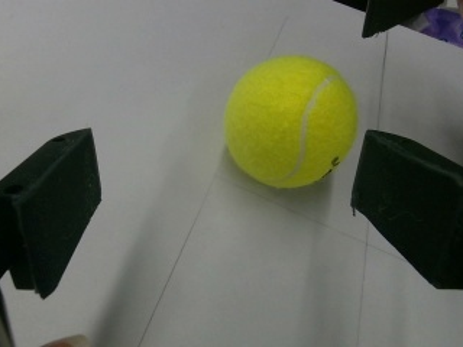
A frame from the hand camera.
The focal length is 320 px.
Prompt: Does the yellow tennis ball fit in 10 cm of space side to side?
Response: yep

Prompt: How far into the scene is the yellow tennis ball, counting from the camera?
Response: 13.3 cm

